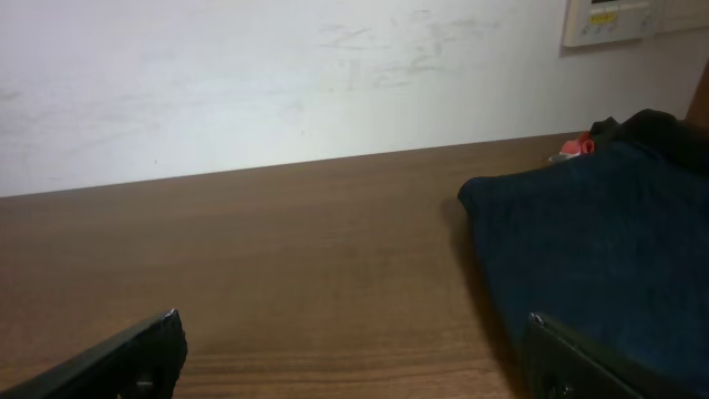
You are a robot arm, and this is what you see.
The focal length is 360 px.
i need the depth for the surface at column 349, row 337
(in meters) It's roughly 0.303 m from the lens.
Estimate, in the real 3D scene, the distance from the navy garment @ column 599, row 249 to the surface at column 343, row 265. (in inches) I get 9.9 in.
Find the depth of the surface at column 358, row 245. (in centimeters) 41.2 cm.
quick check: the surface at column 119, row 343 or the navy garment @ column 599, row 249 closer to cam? It's the surface at column 119, row 343.
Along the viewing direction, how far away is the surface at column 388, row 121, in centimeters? 60.3 cm from the camera.
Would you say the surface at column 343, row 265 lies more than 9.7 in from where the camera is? Yes
